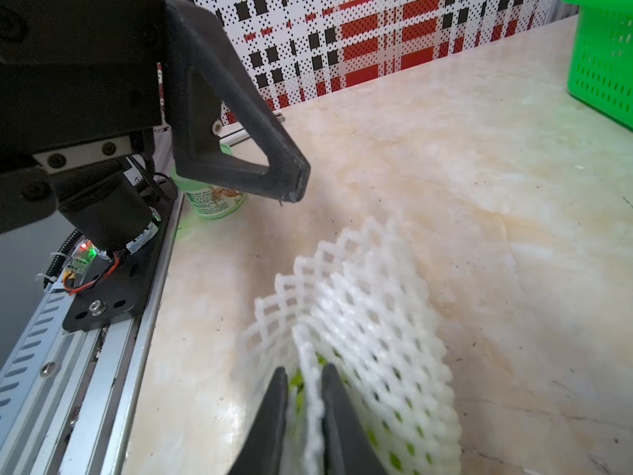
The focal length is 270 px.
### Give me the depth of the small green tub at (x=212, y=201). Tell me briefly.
The camera sees the small green tub at (x=212, y=201) at a depth of 0.274 metres.

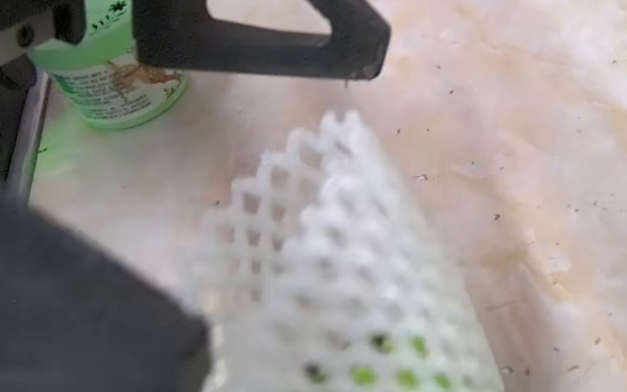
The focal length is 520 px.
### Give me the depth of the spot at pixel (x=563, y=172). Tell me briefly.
The camera sees the spot at pixel (x=563, y=172) at a depth of 0.218 metres.

